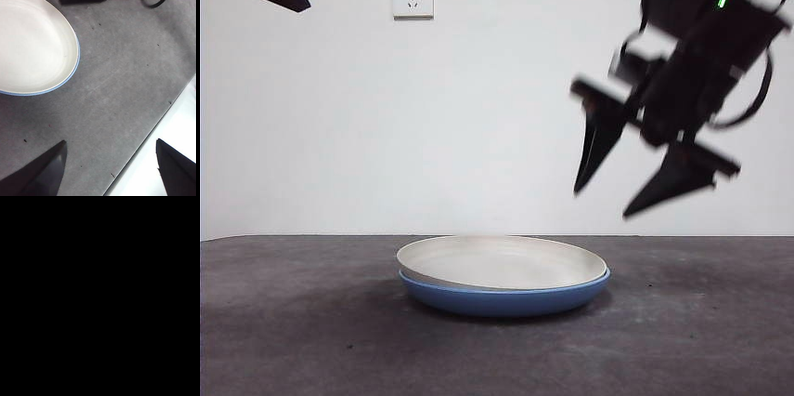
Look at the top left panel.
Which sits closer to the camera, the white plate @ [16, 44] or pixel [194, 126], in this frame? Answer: The white plate @ [16, 44]
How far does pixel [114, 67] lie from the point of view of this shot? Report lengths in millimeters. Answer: 421 millimeters
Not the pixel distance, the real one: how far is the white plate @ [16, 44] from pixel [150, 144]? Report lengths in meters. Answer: 0.314 meters
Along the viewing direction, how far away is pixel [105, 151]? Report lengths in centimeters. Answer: 34.8 centimeters
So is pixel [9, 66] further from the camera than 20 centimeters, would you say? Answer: Yes
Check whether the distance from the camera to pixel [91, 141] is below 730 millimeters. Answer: Yes
